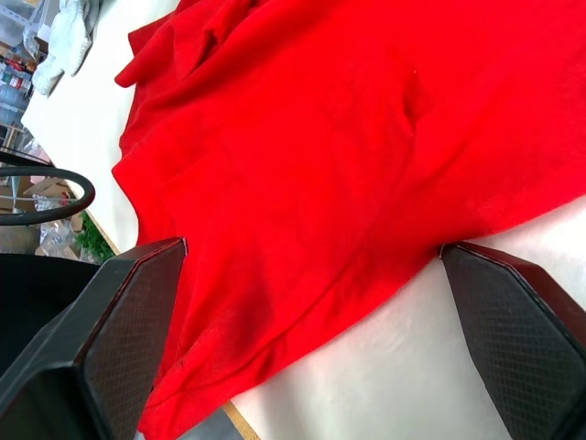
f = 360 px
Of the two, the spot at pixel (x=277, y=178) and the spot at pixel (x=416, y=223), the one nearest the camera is the spot at pixel (x=416, y=223).
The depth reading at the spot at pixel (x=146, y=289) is 2.9 inches.
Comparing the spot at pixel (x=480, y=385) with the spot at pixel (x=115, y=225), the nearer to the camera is the spot at pixel (x=480, y=385).
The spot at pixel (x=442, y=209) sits 3.7 inches from the camera.
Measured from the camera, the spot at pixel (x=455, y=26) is 4.1 inches away.
